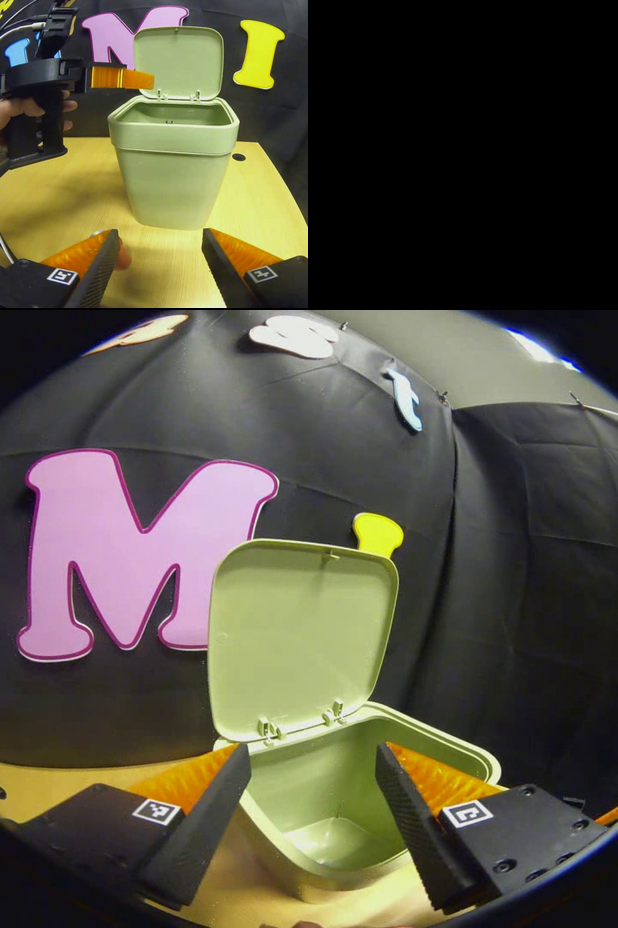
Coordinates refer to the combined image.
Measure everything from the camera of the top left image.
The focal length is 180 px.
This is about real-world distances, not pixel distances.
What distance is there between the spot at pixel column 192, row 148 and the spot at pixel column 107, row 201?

32.4 cm

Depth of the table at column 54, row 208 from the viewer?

42.2 cm

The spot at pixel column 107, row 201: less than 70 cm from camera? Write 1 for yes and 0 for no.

1

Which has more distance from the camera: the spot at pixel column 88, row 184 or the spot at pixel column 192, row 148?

the spot at pixel column 88, row 184

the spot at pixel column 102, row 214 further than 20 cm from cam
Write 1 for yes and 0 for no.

1

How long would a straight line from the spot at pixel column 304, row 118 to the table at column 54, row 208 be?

97.9 cm

